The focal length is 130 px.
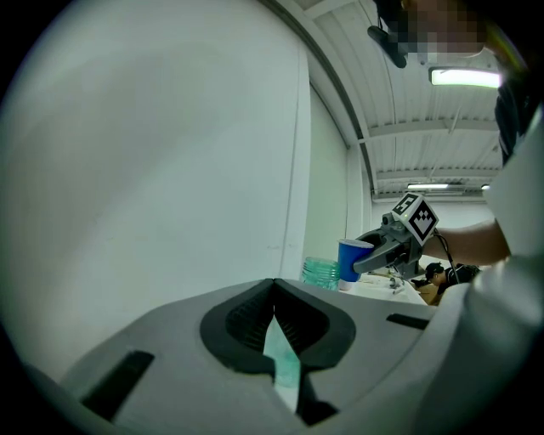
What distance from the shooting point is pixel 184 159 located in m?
0.152

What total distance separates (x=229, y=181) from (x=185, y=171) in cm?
7.1

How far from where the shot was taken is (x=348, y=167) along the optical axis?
5.947 feet

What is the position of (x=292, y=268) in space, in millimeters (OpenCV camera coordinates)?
(56, 141, 338)

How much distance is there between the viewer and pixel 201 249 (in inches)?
6.78

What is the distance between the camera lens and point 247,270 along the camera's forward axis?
23.3cm

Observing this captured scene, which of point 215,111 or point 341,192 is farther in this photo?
point 341,192

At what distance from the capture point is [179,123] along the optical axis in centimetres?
13.9

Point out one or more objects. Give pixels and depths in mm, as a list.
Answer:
- jar (320, 271): 174 mm
- cup (351, 259): 207 mm

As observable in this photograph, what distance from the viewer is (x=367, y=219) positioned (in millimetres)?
2375

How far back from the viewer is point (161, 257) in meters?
0.132

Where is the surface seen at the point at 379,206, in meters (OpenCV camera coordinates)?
(3.407, -0.358, 3.379)

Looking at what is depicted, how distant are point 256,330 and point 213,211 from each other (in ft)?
0.546

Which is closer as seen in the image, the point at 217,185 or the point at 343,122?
the point at 217,185

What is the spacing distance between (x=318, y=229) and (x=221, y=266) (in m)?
0.766

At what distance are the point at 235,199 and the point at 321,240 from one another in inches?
32.65

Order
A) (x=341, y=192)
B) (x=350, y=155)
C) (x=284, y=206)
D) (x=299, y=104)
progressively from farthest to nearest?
1. (x=350, y=155)
2. (x=341, y=192)
3. (x=299, y=104)
4. (x=284, y=206)

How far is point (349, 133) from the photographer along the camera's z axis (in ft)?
5.175
